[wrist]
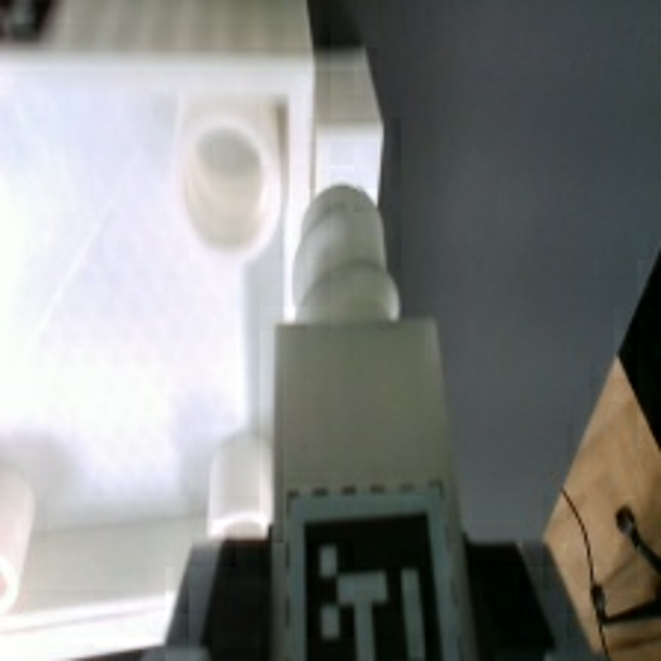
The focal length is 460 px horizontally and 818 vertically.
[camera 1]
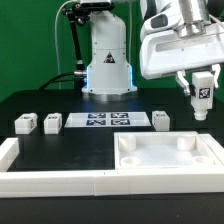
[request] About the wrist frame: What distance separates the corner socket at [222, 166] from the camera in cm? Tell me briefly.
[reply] Around 15.3 cm.
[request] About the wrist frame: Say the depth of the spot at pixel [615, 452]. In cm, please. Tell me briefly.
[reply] 155.2 cm or so.
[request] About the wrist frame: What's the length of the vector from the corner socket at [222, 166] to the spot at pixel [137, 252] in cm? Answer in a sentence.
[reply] I get 4.8 cm.
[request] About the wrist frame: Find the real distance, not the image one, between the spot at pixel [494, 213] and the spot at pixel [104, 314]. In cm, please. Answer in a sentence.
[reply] That's roughly 16.2 cm.
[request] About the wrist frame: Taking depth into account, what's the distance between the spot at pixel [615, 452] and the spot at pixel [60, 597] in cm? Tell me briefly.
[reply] Around 170.4 cm.
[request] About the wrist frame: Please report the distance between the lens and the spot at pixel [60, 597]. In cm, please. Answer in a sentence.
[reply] That's 23.1 cm.
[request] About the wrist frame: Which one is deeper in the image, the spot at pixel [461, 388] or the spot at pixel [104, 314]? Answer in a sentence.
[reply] The farther one is the spot at pixel [461, 388].
